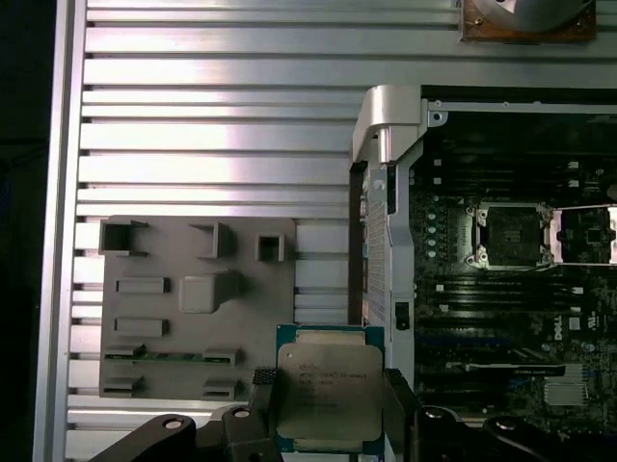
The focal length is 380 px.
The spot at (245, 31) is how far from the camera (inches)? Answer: 18.1 inches.
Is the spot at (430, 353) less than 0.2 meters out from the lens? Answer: No.
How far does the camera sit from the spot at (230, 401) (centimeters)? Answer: 42.5 centimeters.
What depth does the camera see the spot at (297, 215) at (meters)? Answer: 0.445 meters.
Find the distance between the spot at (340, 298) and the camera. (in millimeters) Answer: 438 millimeters.
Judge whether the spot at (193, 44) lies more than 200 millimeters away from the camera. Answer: Yes.
